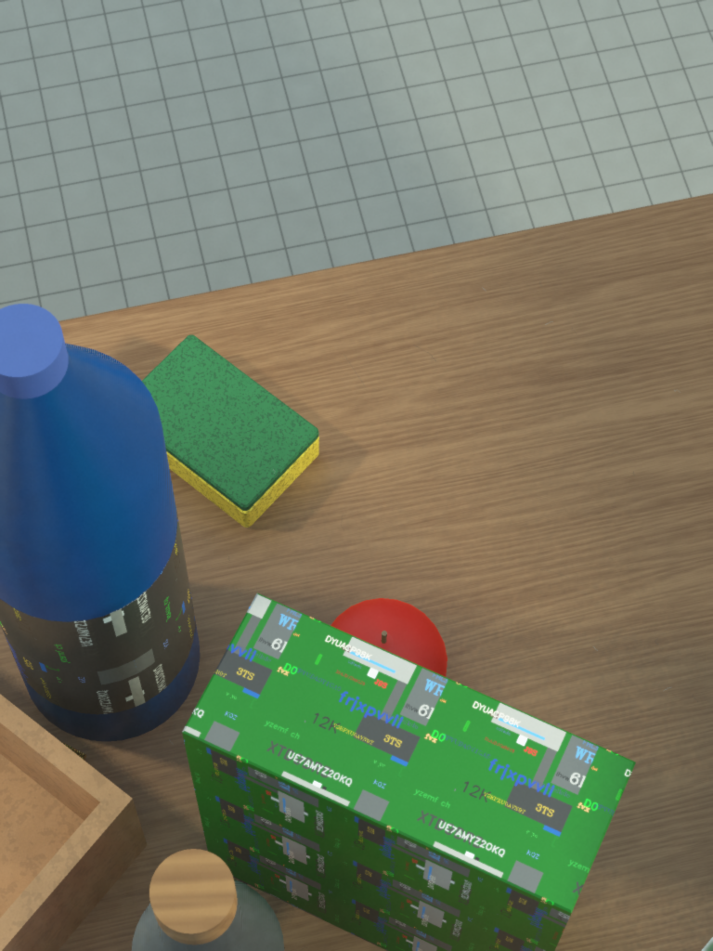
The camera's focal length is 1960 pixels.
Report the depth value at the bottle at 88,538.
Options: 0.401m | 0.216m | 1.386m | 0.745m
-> 0.745m
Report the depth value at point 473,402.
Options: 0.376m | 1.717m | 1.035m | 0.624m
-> 1.035m
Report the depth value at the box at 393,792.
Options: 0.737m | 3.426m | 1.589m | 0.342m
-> 0.737m
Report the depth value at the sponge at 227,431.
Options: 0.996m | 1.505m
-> 0.996m
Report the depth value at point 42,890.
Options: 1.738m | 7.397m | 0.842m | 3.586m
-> 0.842m
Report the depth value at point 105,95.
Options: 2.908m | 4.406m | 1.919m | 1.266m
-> 1.919m
